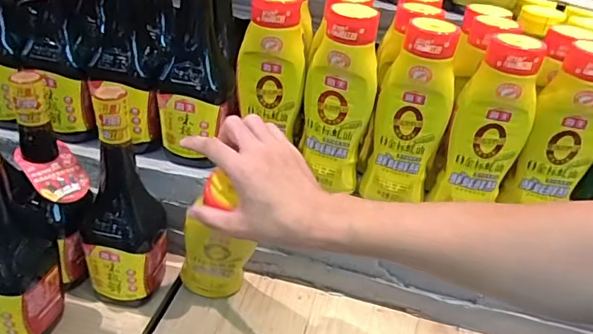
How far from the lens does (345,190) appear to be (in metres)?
0.596

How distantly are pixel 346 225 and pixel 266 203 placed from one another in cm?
7.1

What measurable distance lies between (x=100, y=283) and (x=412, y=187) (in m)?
0.385

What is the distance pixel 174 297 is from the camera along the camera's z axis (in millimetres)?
621

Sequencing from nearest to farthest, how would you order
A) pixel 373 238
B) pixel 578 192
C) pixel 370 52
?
1. pixel 373 238
2. pixel 370 52
3. pixel 578 192

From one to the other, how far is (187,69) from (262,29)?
0.349 feet

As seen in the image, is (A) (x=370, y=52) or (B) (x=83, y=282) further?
(B) (x=83, y=282)

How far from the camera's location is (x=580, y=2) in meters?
0.663

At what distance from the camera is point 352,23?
487 mm

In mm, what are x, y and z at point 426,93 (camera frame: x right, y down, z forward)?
(135, -77, 507)

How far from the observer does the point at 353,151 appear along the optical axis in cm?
57.0

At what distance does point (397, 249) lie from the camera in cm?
38.0

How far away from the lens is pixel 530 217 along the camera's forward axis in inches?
13.48

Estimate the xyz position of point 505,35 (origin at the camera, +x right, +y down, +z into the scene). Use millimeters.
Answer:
(211, -133, 492)

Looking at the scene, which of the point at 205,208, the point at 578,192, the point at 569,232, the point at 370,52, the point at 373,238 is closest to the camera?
the point at 569,232

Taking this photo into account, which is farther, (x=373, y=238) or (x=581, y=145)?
(x=581, y=145)

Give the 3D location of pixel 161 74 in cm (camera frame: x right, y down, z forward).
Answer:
(-16.5, -11.4, 59.7)

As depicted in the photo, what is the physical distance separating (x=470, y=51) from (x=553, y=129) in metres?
0.121

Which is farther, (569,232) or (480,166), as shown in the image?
(480,166)

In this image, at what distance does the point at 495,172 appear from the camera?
53.1 centimetres

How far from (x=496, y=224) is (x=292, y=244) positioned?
164 millimetres

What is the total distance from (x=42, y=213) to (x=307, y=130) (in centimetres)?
31.4

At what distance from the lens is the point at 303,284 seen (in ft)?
2.183
